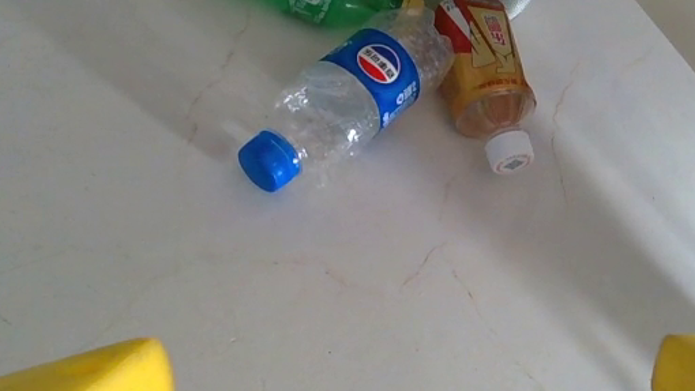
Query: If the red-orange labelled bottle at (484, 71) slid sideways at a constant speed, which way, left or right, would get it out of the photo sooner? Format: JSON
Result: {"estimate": "right"}
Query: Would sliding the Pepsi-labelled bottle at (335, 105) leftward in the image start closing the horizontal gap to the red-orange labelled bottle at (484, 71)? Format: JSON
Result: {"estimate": "no"}
